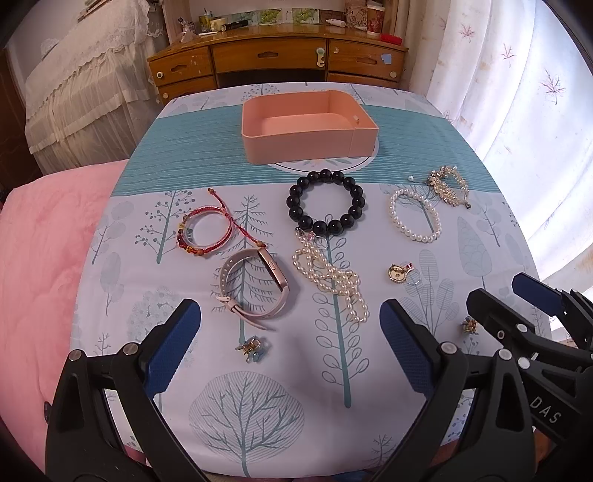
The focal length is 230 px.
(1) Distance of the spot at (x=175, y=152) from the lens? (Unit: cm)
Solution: 31.9
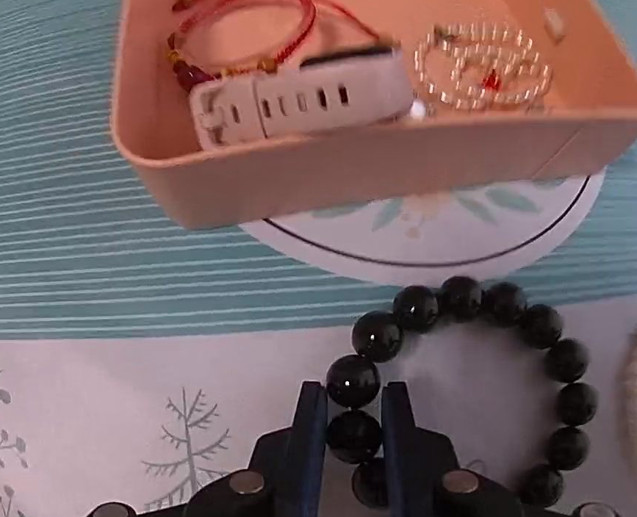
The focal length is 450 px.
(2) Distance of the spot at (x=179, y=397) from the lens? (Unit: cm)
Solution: 13.2
